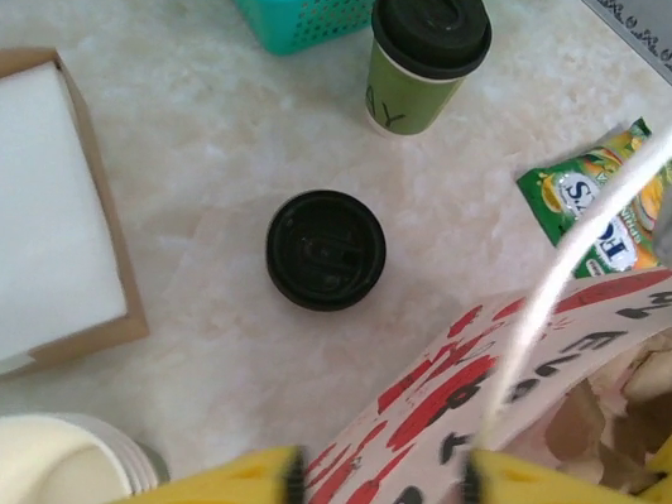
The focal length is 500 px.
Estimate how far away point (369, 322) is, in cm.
39.8
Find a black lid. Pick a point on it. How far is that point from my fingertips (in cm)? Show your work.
Where the fingertips would meet: pixel (384, 472), depth ≈ 9.4 cm
Black lid: pixel (326, 249), depth ≈ 38.3 cm
Forward = object depth - fingertip depth = 38.3 - 9.4 = 28.9 cm
Right of the fingertips ≈ -4.2 cm
Down from the fingertips ≈ -6.6 cm
Distance = √(forward² + right² + down²) = √(28.9² + (-4.2)² + (-6.6)²) = 29.9 cm
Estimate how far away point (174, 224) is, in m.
0.387
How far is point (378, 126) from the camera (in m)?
0.452
